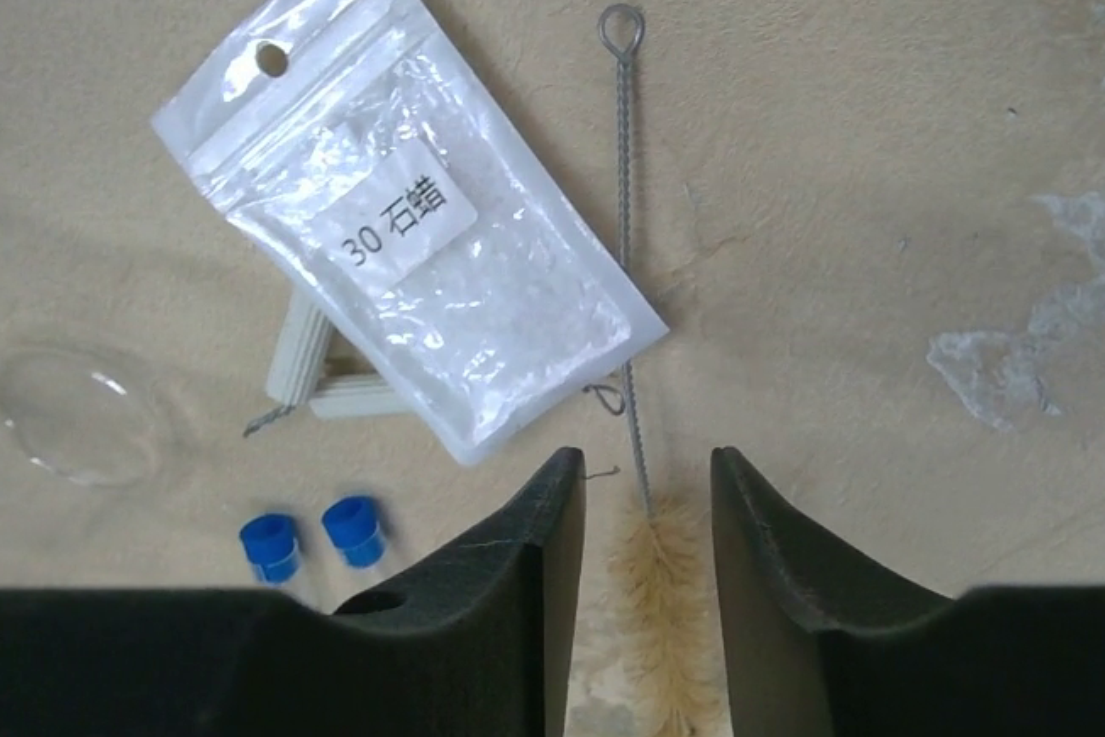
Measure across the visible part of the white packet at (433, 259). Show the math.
True size ≈ 9.6 cm
Edges: (251, 17), (545, 409)
Size in the image = √((545 - 251)² + (409 - 17)²) = 490 px
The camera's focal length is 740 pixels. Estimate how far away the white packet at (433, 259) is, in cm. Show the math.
Depth = focal length · true size / size in the image = 740 · 9.6 / 490 = 14.5 cm
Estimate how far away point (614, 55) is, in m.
0.142
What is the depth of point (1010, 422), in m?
0.177
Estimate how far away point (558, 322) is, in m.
0.161
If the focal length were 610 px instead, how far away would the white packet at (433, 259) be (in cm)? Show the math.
Depth = focal length · true size / size in the image = 610 · 9.6 / 490 = 12.0 cm
